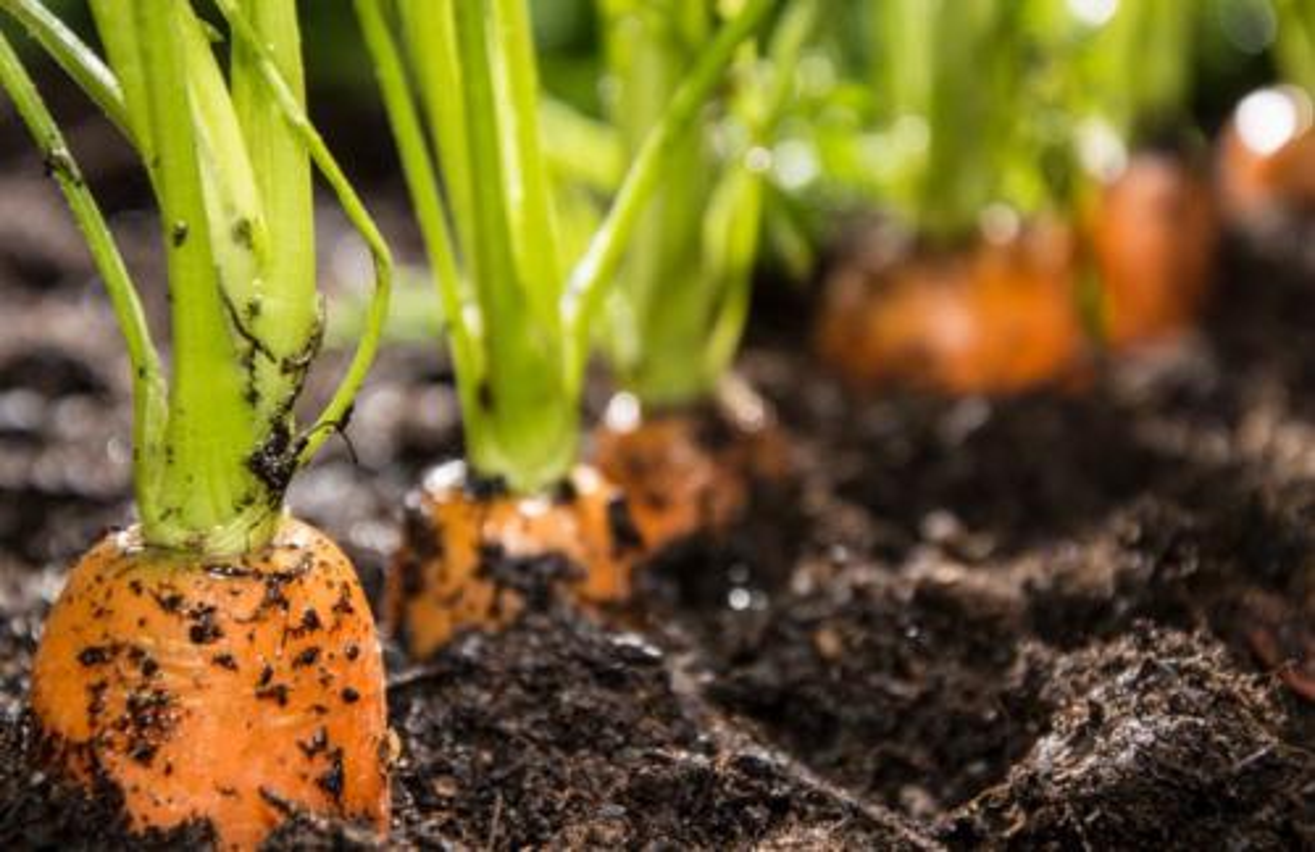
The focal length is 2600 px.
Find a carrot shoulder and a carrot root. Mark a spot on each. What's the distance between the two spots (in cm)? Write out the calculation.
Carrot shoulder: at (503, 537), depth: about 33.1 cm
Carrot root: at (958, 316), depth: about 45.0 cm
Gap in the image plane: about 7.9 cm
Depth gap = 45.0 - 33.1 = 11.9 cm
Total distance = sqrt(gap in the image plane^2 + depth gap^2) = sqrt(7.9^2 + 11.9^2) = 14.3 cm
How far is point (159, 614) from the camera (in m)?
0.275
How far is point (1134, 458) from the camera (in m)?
0.411
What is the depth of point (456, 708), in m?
0.304
